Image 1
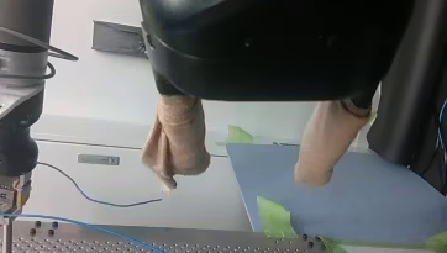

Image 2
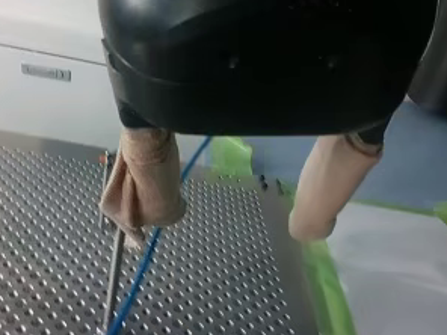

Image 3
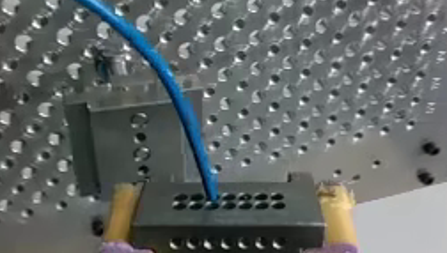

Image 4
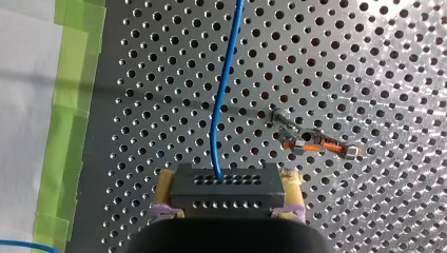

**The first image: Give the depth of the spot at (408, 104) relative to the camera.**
1.22 meters

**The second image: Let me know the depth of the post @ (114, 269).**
0.36 meters

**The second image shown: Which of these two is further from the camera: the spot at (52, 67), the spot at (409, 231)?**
The spot at (52, 67)

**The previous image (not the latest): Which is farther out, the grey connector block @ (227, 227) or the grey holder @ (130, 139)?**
The grey holder

